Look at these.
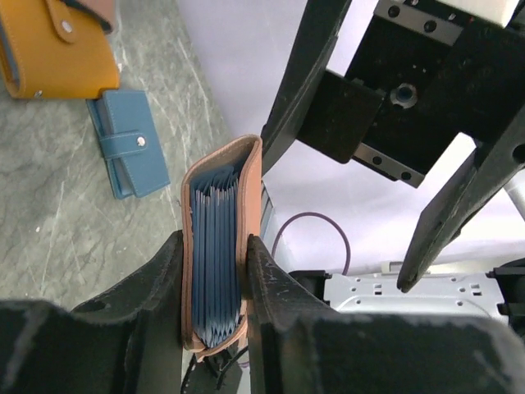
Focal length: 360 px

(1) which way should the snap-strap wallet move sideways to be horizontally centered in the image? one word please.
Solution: right
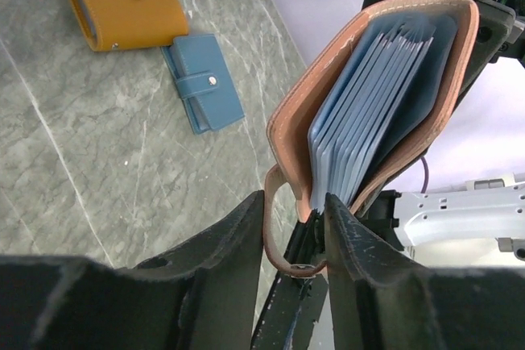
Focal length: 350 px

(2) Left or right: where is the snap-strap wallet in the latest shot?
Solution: left
